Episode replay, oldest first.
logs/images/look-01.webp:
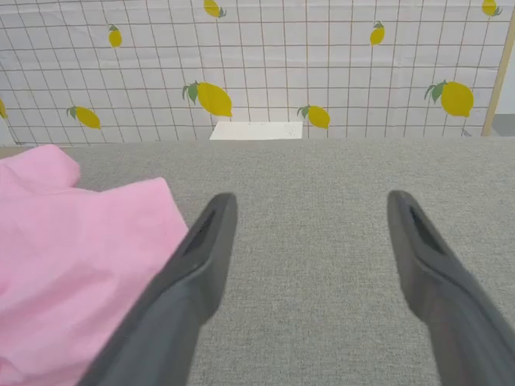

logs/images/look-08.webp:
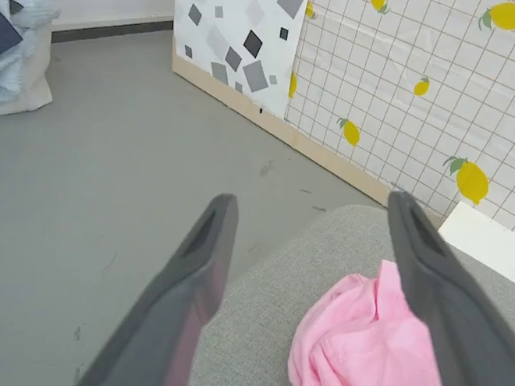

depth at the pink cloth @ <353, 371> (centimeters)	24.5
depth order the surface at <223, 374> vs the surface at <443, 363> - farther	surface at <223, 374>
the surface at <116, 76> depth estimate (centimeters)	146.0
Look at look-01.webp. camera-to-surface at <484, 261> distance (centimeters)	26.7
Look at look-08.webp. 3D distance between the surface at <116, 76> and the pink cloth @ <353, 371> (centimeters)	145.9
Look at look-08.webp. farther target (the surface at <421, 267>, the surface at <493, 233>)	surface at <493, 233>
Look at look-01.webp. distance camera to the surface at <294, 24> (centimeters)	82.9
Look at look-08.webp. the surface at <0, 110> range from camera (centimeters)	114.4
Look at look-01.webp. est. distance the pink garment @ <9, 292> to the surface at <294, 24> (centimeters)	78.9
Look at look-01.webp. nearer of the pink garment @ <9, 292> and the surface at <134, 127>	pink garment @ <9, 292>
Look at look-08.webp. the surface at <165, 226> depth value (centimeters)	92.0
